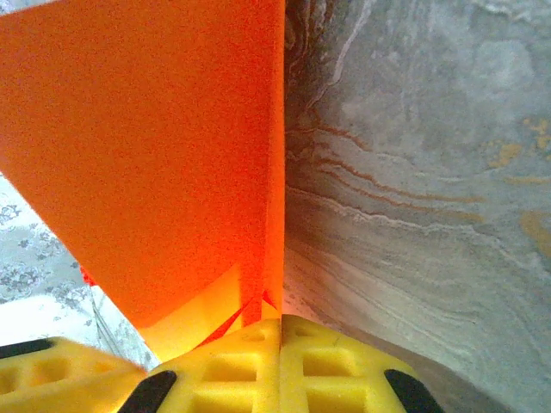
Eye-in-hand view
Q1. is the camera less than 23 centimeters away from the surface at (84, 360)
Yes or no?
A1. Yes.

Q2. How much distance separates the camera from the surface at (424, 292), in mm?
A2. 75 millimeters.

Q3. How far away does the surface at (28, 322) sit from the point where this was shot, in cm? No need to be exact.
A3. 56 centimeters.

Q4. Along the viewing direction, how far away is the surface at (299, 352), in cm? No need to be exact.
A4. 7 centimeters.

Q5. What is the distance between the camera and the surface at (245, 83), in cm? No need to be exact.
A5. 9 centimeters.

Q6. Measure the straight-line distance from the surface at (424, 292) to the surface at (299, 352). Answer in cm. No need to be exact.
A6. 3 centimeters.

